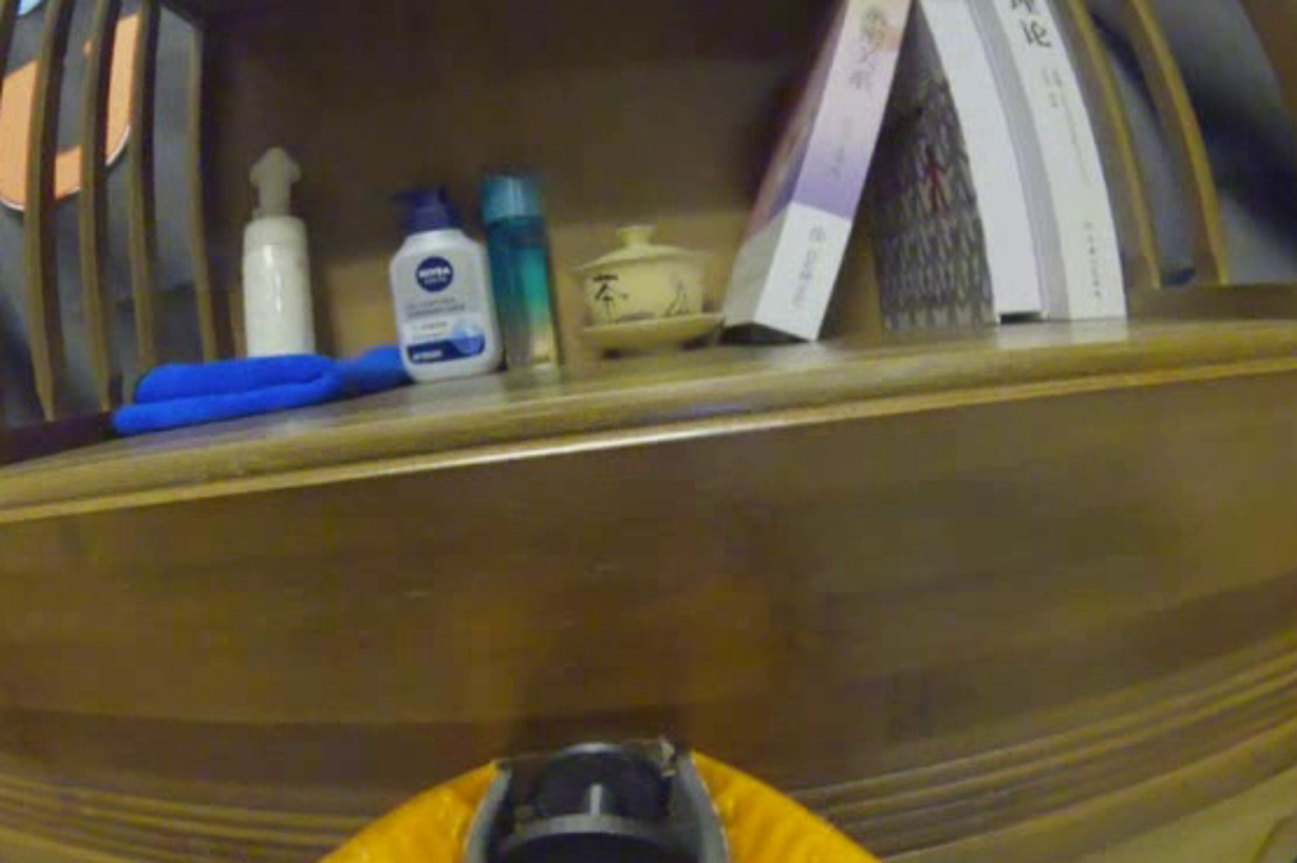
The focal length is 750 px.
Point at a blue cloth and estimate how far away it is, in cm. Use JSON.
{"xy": [194, 395], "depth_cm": 34.9}
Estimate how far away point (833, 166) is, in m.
0.296
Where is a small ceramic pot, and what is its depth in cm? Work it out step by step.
Location: (649, 278)
Opposite edges: (579, 279), (704, 265)
Size in pixels = √((704 - 579)² + (279 - 265)²) = 126 px
Real size ≈ 7.0 cm
Distance = focal length · real size / size in pixels = 750 · 7.0 / 126 = 41.7 cm
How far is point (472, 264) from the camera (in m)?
0.436
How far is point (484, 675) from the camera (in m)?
0.140
